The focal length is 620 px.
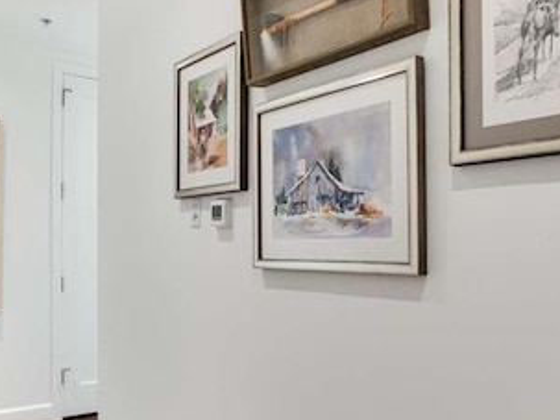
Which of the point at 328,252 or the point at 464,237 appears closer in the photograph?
the point at 464,237

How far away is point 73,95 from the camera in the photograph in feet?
13.2

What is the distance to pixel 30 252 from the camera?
3.78 m

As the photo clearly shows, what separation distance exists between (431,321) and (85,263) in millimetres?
3021

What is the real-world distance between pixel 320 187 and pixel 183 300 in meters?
0.87

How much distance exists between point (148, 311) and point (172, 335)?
23 cm

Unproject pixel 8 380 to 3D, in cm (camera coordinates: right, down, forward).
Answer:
(-164, 103, 363)

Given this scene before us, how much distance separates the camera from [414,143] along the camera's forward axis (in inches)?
59.1

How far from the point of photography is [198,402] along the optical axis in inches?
88.2

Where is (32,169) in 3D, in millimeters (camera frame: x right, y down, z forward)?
(-1533, -246, 3827)

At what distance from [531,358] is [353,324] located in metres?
0.49

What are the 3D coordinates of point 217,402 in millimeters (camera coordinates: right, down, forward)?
(-222, 679, 2144)

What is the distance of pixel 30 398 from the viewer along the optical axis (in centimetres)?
370

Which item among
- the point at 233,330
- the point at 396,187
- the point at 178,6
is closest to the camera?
the point at 396,187

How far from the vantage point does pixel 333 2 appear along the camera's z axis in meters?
1.75

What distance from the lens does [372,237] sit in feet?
5.22

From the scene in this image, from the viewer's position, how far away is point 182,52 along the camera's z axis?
2.44m

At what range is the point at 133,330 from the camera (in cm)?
267

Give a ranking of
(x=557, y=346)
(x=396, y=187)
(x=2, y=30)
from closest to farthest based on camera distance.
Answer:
(x=557, y=346) < (x=396, y=187) < (x=2, y=30)

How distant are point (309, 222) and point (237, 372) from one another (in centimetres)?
61

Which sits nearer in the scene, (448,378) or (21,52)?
(448,378)

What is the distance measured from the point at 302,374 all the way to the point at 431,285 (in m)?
0.54
